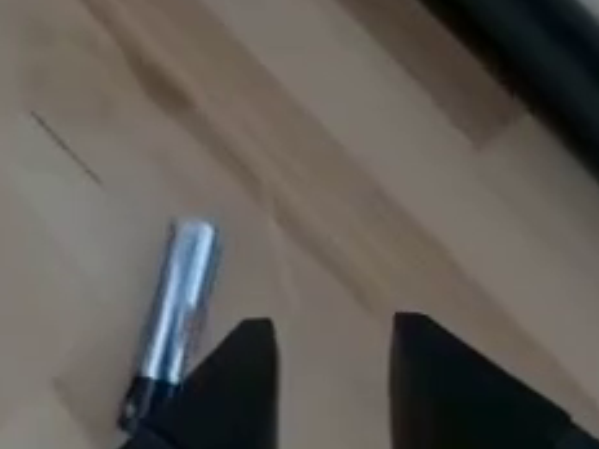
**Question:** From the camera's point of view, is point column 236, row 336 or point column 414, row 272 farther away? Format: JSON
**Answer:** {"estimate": "point column 414, row 272"}

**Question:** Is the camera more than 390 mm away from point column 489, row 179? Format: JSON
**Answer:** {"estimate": false}

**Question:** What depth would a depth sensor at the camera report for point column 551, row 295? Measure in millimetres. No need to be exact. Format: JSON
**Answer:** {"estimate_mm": 207}

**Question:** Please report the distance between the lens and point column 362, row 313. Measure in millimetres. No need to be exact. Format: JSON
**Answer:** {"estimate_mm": 203}

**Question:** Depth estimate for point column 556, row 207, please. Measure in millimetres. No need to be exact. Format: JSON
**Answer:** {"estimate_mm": 211}

